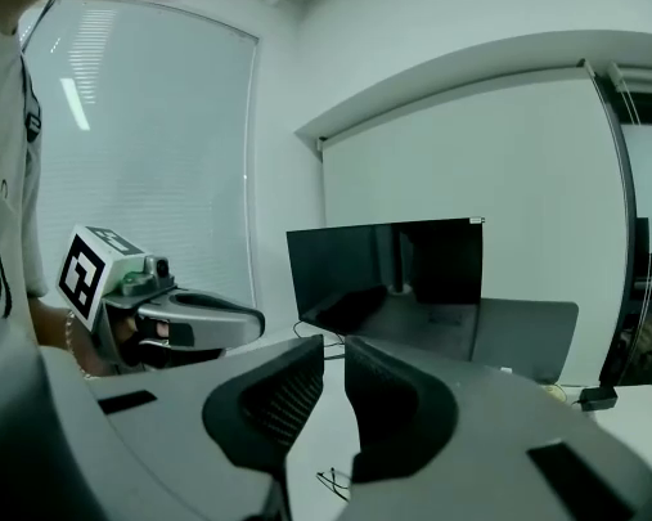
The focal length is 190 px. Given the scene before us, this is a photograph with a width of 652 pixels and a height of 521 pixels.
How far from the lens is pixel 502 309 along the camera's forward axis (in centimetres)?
38.6

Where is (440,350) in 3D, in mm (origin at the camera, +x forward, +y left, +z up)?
(446, -294, -241)

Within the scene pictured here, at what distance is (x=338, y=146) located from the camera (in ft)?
3.096

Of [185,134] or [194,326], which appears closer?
[194,326]

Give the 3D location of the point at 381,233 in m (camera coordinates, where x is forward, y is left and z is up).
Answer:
(0.484, -0.142, 0.068)

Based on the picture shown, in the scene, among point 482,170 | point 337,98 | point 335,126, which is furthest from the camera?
point 335,126

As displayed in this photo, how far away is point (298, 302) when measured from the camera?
78.8 cm

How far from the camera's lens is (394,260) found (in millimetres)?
480

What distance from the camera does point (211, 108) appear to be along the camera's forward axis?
67.4 cm

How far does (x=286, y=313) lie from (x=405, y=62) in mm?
1243

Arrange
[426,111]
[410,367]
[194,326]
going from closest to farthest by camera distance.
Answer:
[410,367], [194,326], [426,111]

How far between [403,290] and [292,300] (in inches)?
26.18

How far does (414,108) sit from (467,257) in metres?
0.700

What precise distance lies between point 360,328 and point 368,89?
36.43 inches

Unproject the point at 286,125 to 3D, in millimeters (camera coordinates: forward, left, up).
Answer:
(931, 232, 753)

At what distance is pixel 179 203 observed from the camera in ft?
2.199

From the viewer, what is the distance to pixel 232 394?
53 millimetres

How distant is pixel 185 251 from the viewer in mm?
711

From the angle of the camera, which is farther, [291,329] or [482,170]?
[291,329]

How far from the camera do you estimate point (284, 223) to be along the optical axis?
3.269 feet

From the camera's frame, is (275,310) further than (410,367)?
Yes

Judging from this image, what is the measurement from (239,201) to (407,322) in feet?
2.760

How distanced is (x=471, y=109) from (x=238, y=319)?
92.2cm
